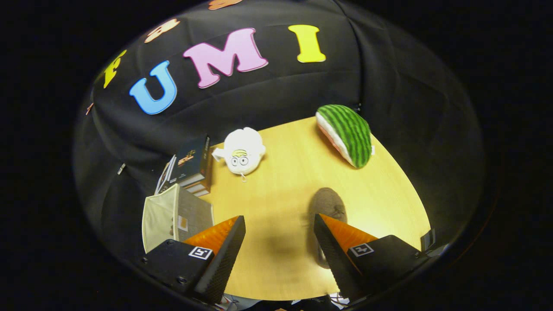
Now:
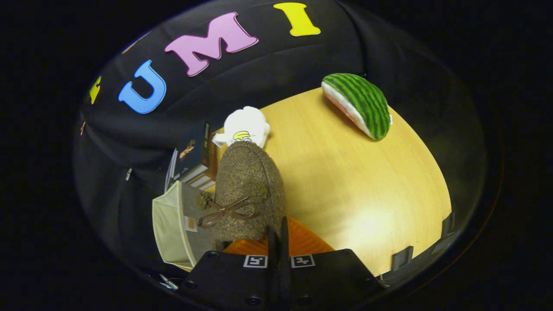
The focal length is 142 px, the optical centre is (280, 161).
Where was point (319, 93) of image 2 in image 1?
[312, 122]
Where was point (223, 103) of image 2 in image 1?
[224, 120]
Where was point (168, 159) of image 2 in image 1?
[164, 163]
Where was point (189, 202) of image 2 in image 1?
[184, 205]
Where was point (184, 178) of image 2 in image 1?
[181, 183]
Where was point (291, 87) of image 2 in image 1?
[289, 113]
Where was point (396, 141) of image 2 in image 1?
[376, 170]
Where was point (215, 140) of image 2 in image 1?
[214, 153]
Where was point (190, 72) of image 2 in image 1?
[201, 84]
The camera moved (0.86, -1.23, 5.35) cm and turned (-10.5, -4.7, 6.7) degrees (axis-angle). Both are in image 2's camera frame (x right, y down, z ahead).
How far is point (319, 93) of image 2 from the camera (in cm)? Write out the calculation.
In image 1: (312, 122)
Lens distortion: too large to triangulate
Estimated depth: about 54.2 cm
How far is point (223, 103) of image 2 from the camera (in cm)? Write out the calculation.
In image 1: (224, 120)
Lens distortion: too large to triangulate
Estimated depth: about 62.6 cm
